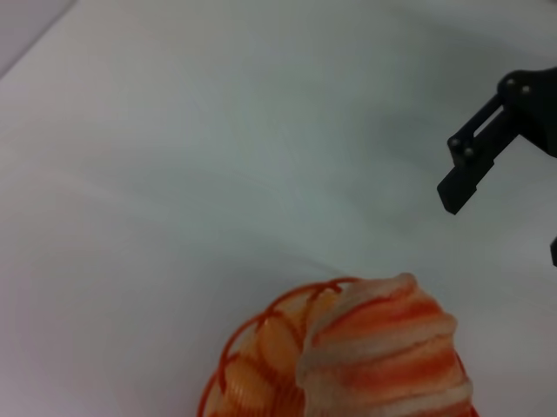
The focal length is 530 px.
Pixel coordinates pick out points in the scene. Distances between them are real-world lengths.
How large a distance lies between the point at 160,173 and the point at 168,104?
0.072 meters

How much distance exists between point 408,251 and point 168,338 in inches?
6.85

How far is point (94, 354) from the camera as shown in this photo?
0.309m

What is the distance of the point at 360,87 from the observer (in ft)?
1.542

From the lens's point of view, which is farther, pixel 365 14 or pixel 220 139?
pixel 365 14

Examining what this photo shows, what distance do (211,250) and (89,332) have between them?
91 mm

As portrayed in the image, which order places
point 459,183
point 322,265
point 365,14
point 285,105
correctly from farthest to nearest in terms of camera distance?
point 365,14 > point 285,105 > point 322,265 > point 459,183

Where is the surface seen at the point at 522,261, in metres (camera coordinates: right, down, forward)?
(0.177, 0.036, 0.380)

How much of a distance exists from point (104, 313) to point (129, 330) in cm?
2.0

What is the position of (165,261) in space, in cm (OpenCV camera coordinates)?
(-7.0, 3.4, 34.8)

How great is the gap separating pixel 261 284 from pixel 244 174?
0.305ft

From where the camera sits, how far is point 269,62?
476 mm

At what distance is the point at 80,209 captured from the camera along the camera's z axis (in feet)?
1.194

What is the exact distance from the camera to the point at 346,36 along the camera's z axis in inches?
20.04

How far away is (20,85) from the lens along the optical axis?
1.389ft

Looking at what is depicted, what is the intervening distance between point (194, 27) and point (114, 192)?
0.199 metres

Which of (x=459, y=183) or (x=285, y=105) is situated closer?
(x=459, y=183)

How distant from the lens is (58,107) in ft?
1.361

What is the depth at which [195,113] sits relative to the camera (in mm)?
429

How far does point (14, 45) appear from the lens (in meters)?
0.424

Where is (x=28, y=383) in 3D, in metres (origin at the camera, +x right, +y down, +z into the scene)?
(-0.135, 0.096, 0.295)

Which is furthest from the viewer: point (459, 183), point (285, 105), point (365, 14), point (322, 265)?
point (365, 14)

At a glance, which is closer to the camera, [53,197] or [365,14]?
[53,197]
